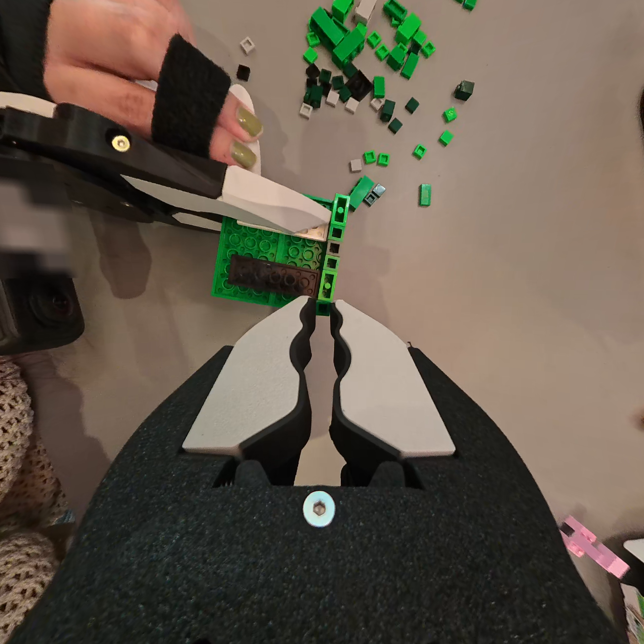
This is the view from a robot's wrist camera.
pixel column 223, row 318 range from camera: 21.6 centimetres
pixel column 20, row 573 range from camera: 17.7 centimetres
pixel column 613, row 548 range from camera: 25.5 centimetres
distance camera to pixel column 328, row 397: 22.7 centimetres
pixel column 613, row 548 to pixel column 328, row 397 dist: 31.1 centimetres
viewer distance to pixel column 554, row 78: 21.6 centimetres
